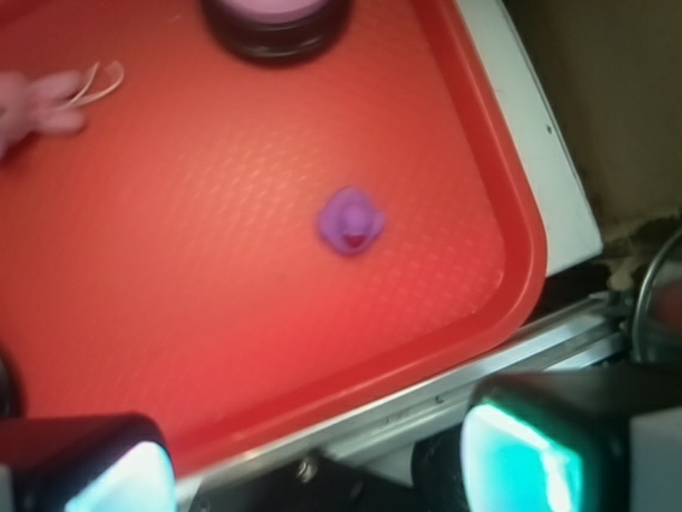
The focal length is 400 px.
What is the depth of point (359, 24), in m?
0.244
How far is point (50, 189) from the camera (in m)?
0.236
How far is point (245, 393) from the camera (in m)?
0.240
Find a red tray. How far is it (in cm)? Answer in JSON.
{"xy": [201, 266], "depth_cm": 24.1}
